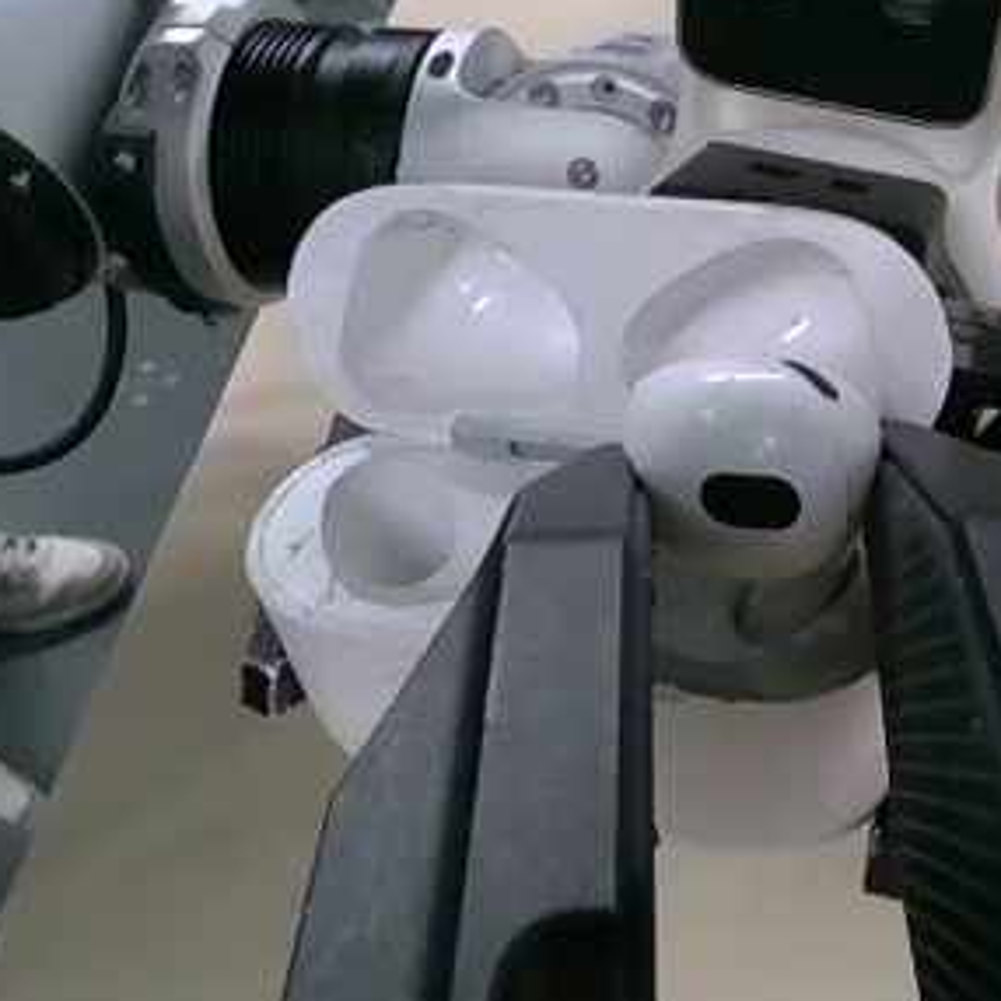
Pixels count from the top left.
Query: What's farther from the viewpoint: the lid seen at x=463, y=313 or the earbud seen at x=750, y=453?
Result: The lid
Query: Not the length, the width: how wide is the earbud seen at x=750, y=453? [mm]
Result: 16 mm
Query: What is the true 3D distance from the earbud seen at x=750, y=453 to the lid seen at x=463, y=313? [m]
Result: 0.039 m
